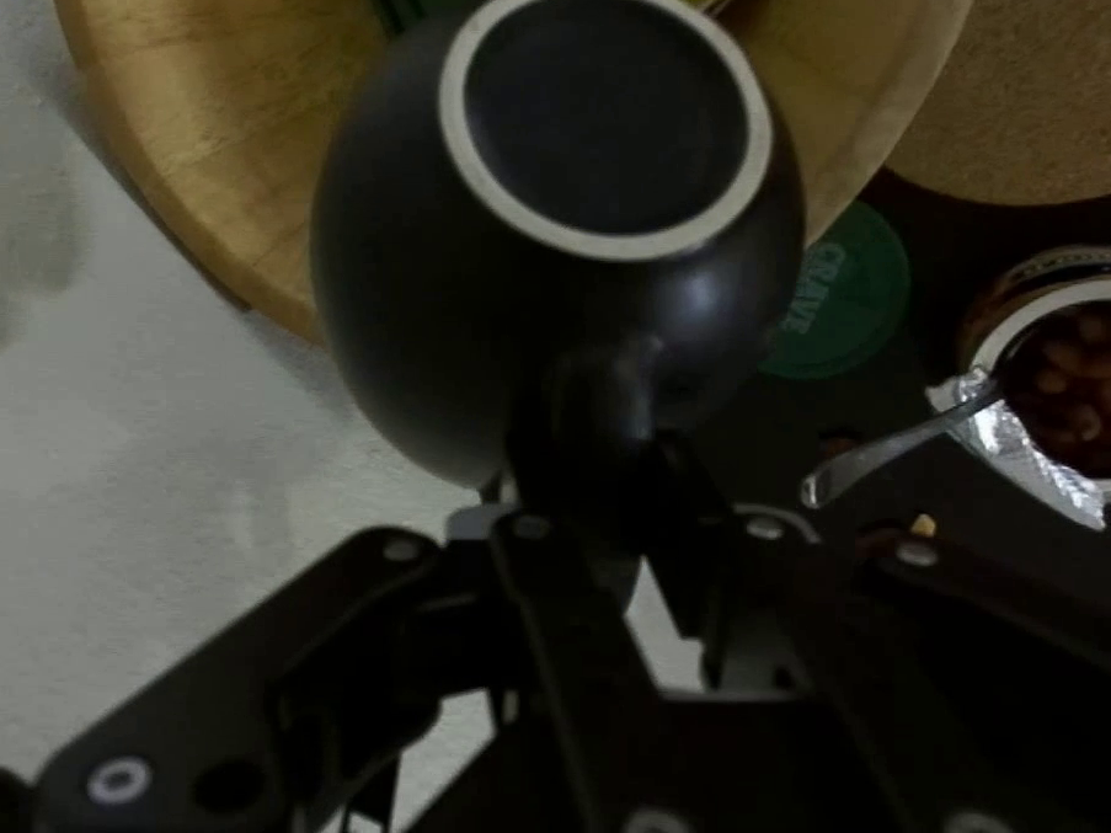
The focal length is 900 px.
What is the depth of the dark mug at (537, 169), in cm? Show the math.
Actual size ≈ 6.9 cm
Opposite edges: (490, 0), (607, 418)
Size in pixels = √((607 - 490)² + (418 - 0)²) = 434 px
Distance from the camera = focal length · actual size / size in pixels = 900 · 6.9 / 434 = 14.3 cm
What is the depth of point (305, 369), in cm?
38.1
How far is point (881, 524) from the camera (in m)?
0.431
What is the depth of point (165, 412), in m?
0.364
